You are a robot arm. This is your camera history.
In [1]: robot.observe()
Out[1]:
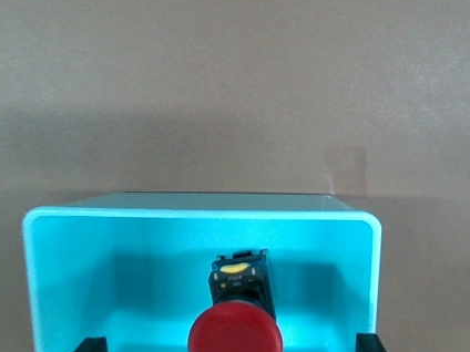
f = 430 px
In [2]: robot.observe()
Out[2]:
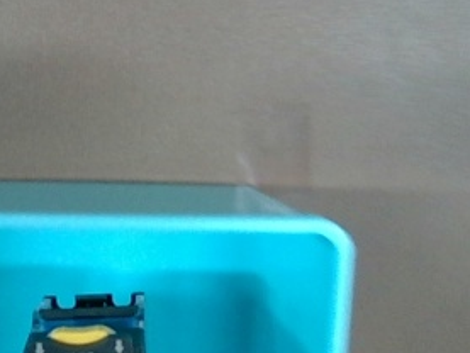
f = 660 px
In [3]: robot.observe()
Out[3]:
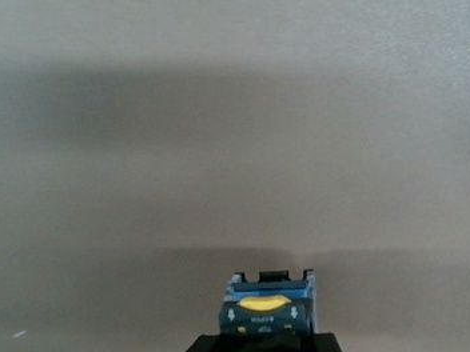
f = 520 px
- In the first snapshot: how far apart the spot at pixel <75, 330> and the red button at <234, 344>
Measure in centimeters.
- 8.6 cm
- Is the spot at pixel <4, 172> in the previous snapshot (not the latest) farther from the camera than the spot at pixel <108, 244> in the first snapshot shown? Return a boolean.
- false
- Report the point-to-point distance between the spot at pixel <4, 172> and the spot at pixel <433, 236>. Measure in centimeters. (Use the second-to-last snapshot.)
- 14.3 cm
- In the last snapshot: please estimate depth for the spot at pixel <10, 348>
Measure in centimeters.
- 23.9 cm
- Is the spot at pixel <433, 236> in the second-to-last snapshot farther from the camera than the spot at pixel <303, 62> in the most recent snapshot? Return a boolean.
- true
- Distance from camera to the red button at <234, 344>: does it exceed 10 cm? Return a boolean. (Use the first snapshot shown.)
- true
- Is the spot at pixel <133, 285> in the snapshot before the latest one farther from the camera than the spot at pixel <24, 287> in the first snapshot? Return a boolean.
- false
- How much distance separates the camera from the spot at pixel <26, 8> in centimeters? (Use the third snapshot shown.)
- 20.4 cm
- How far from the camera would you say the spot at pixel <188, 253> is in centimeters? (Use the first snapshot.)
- 24.5 cm
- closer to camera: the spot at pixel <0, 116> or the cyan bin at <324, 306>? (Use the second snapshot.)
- the cyan bin at <324, 306>
